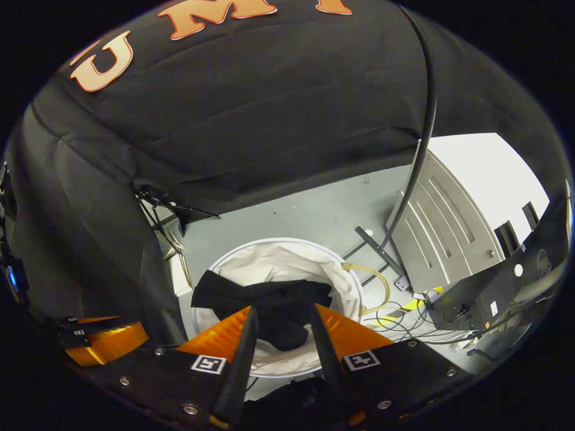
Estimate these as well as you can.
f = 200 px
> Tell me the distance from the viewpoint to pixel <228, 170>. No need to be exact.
93 cm.
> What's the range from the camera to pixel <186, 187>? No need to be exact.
94 cm.
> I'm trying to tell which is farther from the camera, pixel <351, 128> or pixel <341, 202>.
Pixel <341, 202>.
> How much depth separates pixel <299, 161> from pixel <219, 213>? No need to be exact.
18 cm.
